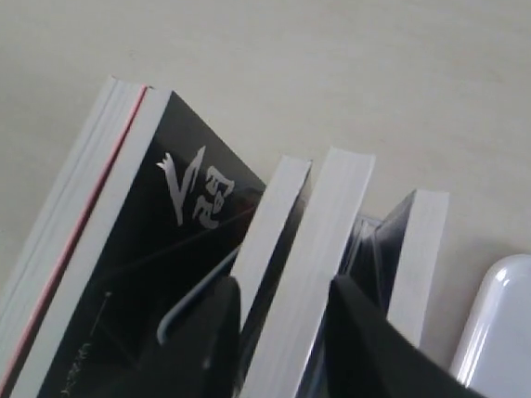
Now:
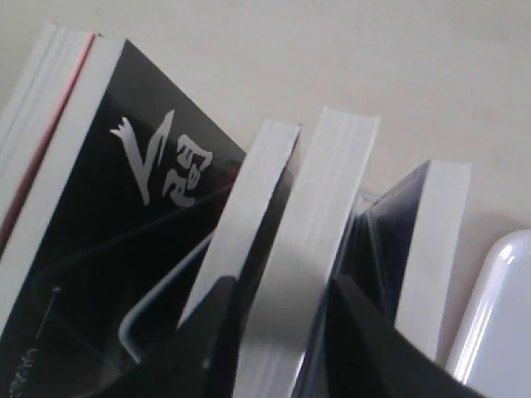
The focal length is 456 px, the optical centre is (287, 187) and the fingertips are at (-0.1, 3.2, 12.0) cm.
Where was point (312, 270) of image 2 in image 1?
[318, 284]
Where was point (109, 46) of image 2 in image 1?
[158, 97]
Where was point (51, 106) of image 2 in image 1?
[110, 144]
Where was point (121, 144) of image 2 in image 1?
[164, 174]
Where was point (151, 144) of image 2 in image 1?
[186, 174]
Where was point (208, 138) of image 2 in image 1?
[231, 169]
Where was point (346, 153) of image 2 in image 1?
[348, 184]
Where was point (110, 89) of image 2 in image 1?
[158, 131]
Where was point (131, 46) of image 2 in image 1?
[176, 96]
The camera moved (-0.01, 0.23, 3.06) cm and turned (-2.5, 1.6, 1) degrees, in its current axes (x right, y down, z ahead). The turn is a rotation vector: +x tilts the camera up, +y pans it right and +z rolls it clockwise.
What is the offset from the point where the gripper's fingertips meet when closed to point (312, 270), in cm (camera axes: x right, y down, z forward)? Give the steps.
Same point in image 1: (318, 284)
Lens distortion: small
With the camera's turn undone = (318, 284) rotated by (2.5, -1.6, -1) degrees = (307, 263)
Shift in y = 263 - 270 = -7 px, too small to triangulate
Depth by eye ≈ 12.4 cm
Right of the camera = (x - centre x) * depth / focal length = (312 - 287) * 12.4 / 456 = 0.7 cm
Down from the camera = (y - centre y) * depth / focal length = (270 - 187) * 12.4 / 456 = 2.3 cm
Offset = (right, down, depth) - fingertips = (0.7, 2.3, 12.4) - (-0.1, 3.2, 12.0) = (0.8, -0.9, 0.4) cm
Between the fingers? maybe
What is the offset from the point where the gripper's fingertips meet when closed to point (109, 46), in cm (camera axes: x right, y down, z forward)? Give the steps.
Same point in image 1: (158, 97)
Lens distortion: small
With the camera's turn undone = (158, 97) rotated by (2.5, -1.6, -1) degrees = (141, 78)
Shift in x = 141 - 109 = 32 px
Pixels from centre = 141 - 287 = -146 px
Depth = (focal length * move right - pixels from centre * move ahead) / shift = (456 * (-0.01) - (-146) * 3.06) / 32 = (-4.56 - (-446.76)) / 32 = 442.2 / 32 = 13.8 cm
Right of the camera = (x - centre x) * depth / focal length = (109 - 287) * 13.8 / 456 = -5.4 cm
Down from the camera = (y - centre y) * depth / focal length = (46 - 187) * 13.8 / 456 = -4.3 cm
Offset = (right, down, depth) - fingertips = (-5.4, -4.3, 13.8) - (-0.1, 3.2, 12.0) = (-5.3, -7.5, 1.8) cm
Between the fingers? no
